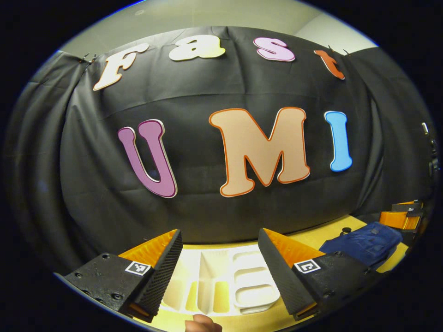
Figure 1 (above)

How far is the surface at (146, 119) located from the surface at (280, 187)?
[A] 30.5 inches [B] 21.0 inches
B
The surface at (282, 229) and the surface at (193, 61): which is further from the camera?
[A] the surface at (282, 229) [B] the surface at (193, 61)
A
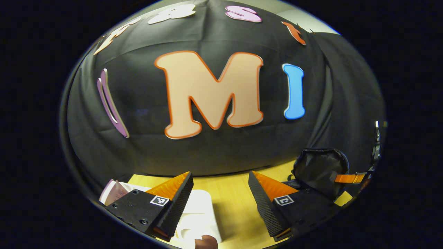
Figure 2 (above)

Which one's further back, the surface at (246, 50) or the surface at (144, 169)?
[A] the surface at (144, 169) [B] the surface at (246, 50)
A
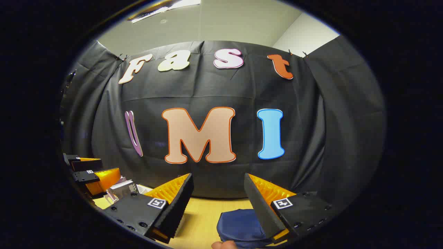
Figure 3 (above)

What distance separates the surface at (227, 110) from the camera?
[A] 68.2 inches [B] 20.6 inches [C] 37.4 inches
B
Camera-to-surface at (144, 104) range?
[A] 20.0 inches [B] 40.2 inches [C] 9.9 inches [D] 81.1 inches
A
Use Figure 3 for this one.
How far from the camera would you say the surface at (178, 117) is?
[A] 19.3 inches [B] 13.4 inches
A
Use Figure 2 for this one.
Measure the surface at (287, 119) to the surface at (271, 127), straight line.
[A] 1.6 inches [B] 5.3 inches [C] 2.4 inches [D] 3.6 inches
D
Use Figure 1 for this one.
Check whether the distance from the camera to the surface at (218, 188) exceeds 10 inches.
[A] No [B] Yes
B
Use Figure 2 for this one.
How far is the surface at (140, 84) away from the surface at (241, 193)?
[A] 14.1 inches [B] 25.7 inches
B
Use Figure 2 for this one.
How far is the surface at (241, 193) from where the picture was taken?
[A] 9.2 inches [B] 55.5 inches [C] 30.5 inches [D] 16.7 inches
D
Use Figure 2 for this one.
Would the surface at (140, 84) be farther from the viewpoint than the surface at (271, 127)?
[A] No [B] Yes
A
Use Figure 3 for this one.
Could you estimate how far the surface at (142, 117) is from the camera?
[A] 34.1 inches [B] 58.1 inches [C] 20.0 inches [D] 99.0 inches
C
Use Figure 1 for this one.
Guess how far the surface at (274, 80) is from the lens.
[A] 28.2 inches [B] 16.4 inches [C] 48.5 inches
B
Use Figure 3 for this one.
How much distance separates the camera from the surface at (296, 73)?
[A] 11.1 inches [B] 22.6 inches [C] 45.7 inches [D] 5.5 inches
B
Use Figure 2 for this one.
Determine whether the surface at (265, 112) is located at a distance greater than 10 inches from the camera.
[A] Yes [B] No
A
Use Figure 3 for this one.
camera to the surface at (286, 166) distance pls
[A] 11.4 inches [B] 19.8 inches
B
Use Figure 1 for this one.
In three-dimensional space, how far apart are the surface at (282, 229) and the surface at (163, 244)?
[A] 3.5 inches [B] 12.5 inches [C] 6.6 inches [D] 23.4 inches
D
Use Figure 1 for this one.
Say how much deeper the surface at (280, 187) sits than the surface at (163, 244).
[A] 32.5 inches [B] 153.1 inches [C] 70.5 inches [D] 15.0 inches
D
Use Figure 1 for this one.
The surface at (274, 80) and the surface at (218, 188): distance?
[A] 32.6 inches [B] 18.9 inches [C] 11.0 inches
B
